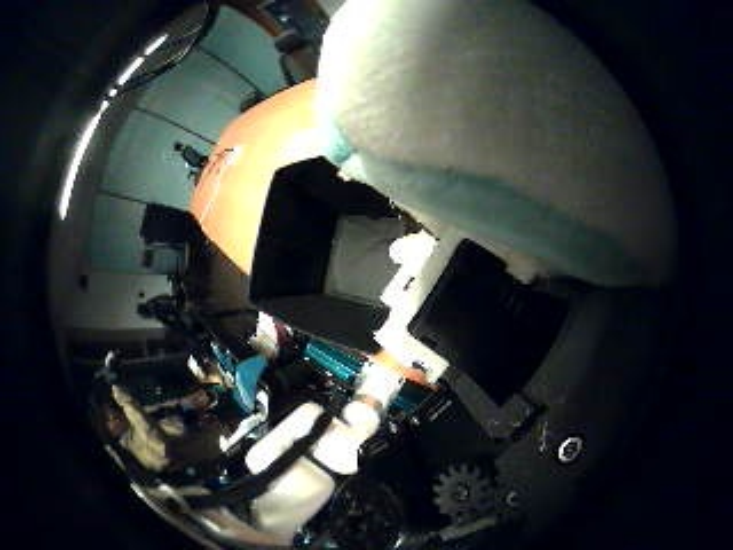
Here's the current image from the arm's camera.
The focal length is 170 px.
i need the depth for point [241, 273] 2155 millimetres
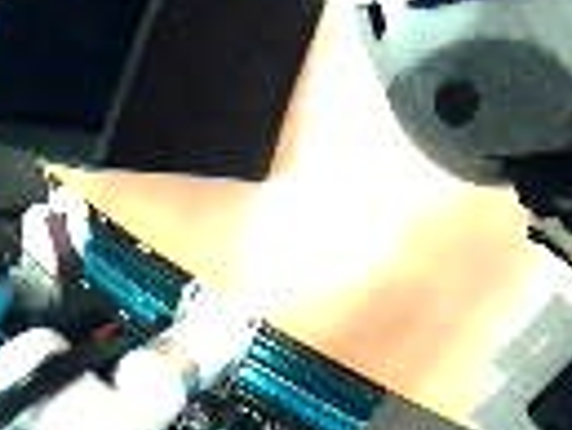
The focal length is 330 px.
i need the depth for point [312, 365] 503 millimetres
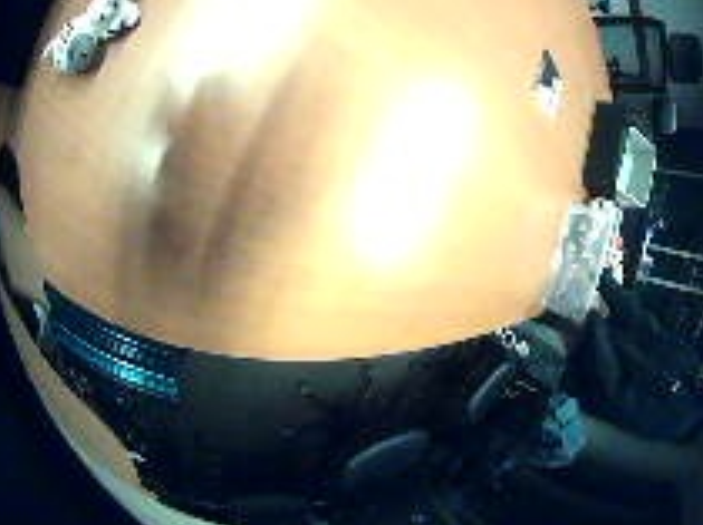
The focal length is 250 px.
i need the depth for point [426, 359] 1946 millimetres
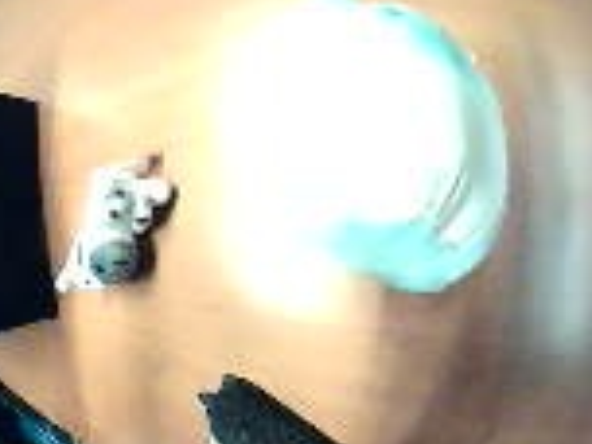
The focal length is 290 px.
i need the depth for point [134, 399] 213 millimetres
